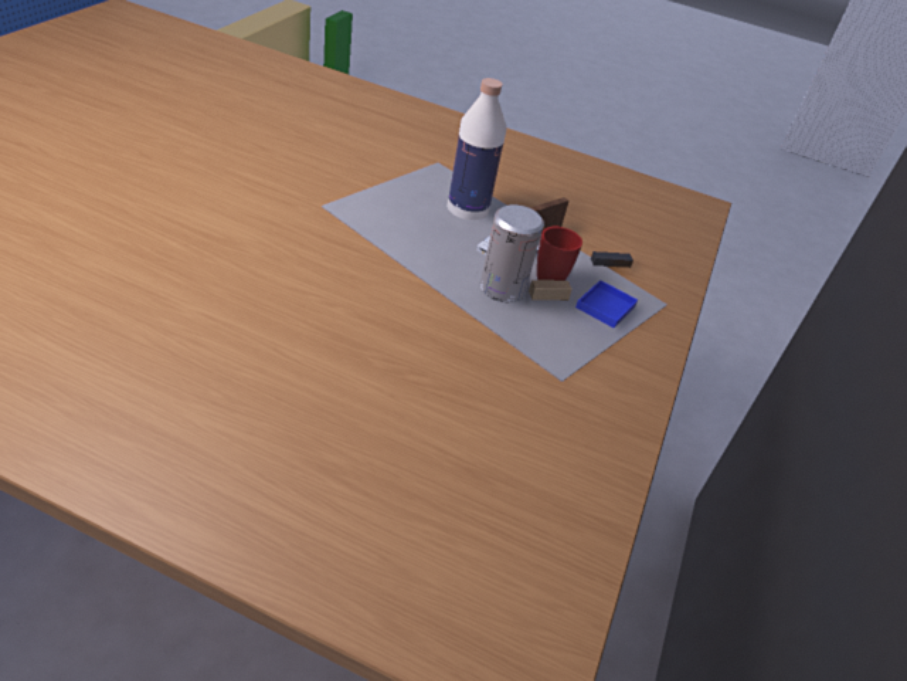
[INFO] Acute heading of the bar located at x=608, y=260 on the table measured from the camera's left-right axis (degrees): 7°
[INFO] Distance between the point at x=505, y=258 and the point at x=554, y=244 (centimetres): 13.1 cm
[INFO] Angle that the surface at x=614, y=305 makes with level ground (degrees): 1°
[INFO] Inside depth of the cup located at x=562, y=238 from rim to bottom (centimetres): 7.1 cm
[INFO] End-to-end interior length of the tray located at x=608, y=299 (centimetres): 6.5 cm
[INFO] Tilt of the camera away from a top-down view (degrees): 49°
